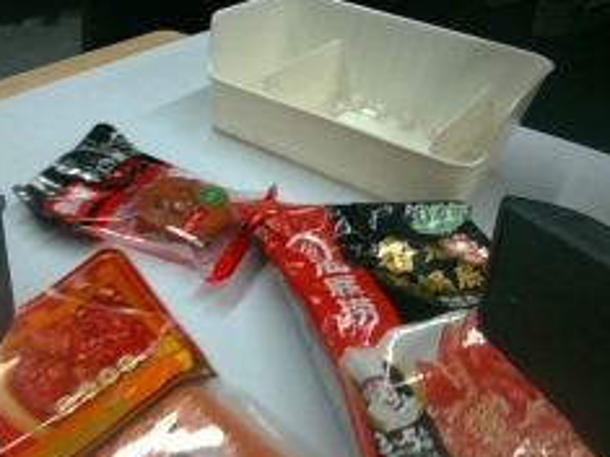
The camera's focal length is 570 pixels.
Input: am i right that the spot at pixel 533,234 is further from camera than the cream divided tray at 385,149
Options: Yes | No
Output: No
Input: is the spot at pixel 185,232 nearer to camera compared to the spot at pixel 497,307
Options: No | Yes
Output: No
Input: Which of these is closer to the viewer: the spot at pixel 115,190 or the spot at pixel 208,455?
Options: the spot at pixel 208,455 | the spot at pixel 115,190
Output: the spot at pixel 208,455
